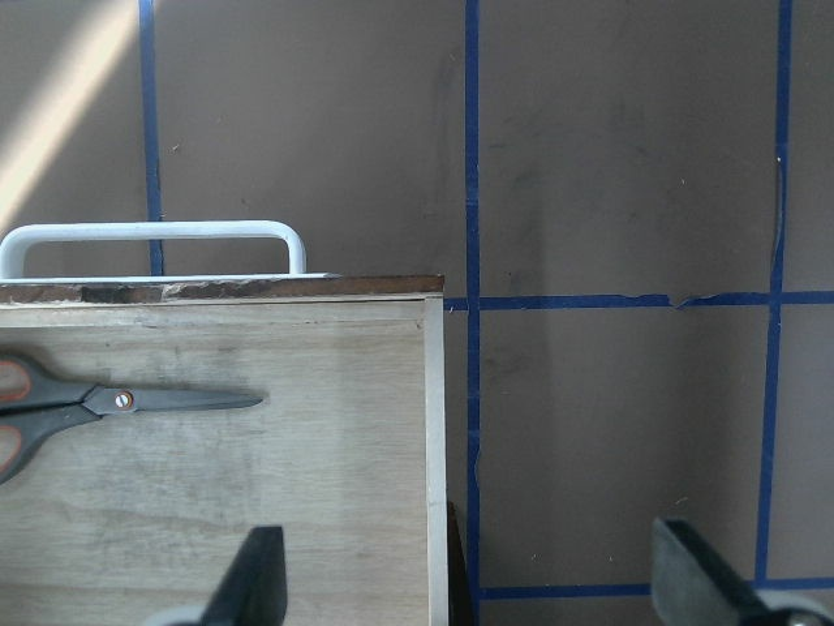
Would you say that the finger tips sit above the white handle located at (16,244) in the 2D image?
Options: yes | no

no

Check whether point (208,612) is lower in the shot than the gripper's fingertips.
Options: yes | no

yes

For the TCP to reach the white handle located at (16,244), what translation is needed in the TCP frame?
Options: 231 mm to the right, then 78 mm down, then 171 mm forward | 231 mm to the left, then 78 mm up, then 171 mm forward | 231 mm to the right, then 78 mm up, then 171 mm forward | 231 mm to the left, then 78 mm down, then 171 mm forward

231 mm to the left, then 78 mm up, then 171 mm forward

